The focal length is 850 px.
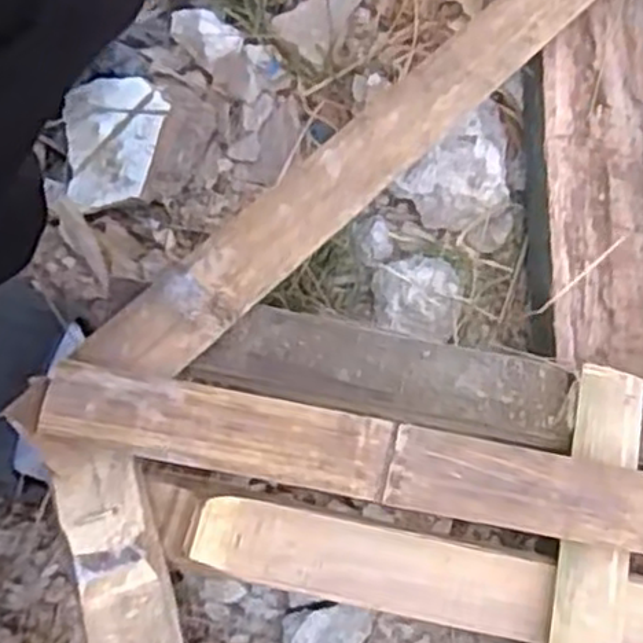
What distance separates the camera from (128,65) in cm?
55.1

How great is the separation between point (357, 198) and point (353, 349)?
0.240 ft

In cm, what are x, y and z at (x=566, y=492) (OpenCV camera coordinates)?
(10.8, 7.5, 37.1)

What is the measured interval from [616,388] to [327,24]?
1.041ft

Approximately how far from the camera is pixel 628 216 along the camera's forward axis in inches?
17.78

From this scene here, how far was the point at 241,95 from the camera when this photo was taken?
0.554 m

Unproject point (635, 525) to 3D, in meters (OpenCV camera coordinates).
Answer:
(0.138, 0.090, 0.367)

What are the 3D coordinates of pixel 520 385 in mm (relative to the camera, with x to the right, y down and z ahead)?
(97, 31, 411)

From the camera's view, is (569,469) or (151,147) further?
(151,147)

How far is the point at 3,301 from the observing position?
0.515 m

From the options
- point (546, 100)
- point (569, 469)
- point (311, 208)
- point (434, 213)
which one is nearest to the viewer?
point (569, 469)

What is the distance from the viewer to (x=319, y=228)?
412 millimetres

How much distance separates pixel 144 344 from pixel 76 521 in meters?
0.076

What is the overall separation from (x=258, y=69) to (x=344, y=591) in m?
0.329

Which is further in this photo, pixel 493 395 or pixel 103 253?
pixel 103 253

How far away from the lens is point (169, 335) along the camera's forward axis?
394 mm

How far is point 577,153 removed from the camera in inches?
18.24

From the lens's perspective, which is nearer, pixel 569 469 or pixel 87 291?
pixel 569 469

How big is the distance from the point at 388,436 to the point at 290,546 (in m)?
0.067

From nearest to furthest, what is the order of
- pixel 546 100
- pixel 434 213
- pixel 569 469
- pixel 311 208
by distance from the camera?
pixel 569 469 → pixel 311 208 → pixel 546 100 → pixel 434 213

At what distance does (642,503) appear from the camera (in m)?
0.369

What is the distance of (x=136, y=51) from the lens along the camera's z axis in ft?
1.856
